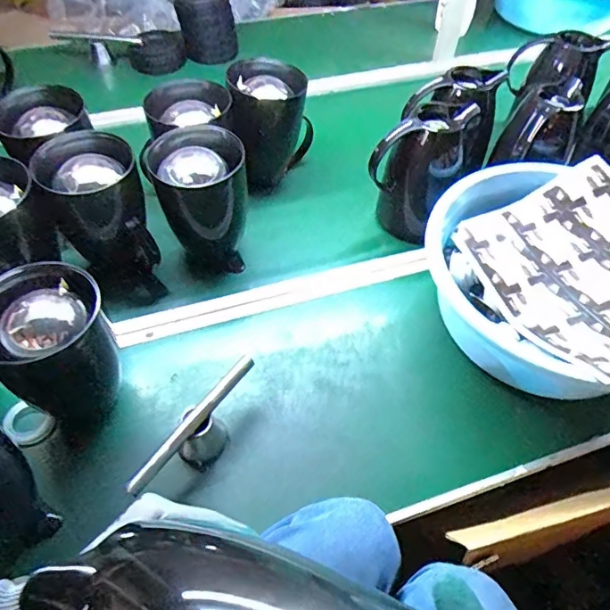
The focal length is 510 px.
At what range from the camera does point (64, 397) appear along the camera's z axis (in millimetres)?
628

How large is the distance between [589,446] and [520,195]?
368 mm

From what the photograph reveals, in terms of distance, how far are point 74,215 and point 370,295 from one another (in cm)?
43.4

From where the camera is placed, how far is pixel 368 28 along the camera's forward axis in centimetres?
139.6

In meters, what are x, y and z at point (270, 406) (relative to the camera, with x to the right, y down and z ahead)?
(-0.045, 0.131, 0.656)

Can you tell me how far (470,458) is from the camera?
62.9 centimetres

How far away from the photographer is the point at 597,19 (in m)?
1.349

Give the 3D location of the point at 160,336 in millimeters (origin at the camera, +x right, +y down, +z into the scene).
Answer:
(-207, 45, 723)

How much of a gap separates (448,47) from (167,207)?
0.864 m

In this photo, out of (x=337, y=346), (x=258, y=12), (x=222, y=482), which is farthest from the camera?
(x=258, y=12)

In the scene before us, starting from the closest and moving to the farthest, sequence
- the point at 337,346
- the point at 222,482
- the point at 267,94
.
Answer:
1. the point at 222,482
2. the point at 337,346
3. the point at 267,94

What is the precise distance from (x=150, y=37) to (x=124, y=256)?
634mm

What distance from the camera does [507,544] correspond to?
54.8 centimetres

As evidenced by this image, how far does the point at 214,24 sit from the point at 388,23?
507mm

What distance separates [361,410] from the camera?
0.657m

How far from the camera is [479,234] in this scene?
74.3 cm

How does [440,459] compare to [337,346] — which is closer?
[440,459]

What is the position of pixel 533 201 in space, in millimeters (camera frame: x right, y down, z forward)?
(346, -156, 765)

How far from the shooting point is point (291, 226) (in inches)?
34.11

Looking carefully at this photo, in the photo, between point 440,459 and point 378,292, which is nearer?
point 440,459

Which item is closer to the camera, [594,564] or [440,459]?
[440,459]

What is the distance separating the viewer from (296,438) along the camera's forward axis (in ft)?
2.056

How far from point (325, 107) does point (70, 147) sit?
0.671 meters
